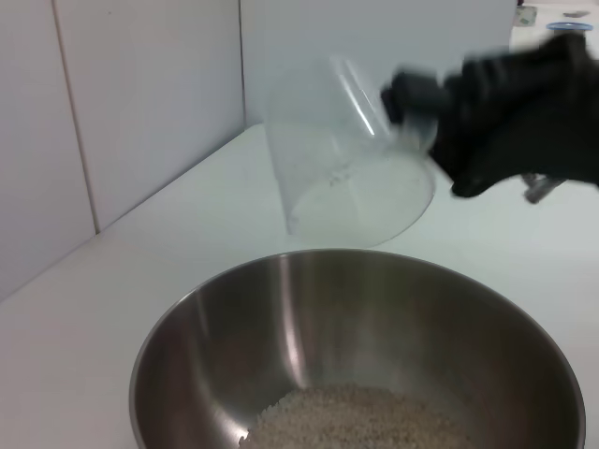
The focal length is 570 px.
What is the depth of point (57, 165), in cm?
52.9
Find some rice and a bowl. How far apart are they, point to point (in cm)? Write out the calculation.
Rice: pixel (348, 416), depth ≈ 37.0 cm
Bowl: pixel (284, 323), depth ≈ 38.6 cm
Gap across the image ≈ 7.1 cm
Depth gap = 38.6 - 37.0 = 1.6 cm
Distance = √(gap across the image² + depth gap²) = √(7.1² + 1.6²) = 7.3 cm
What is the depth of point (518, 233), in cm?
59.0
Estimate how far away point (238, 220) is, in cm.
62.5
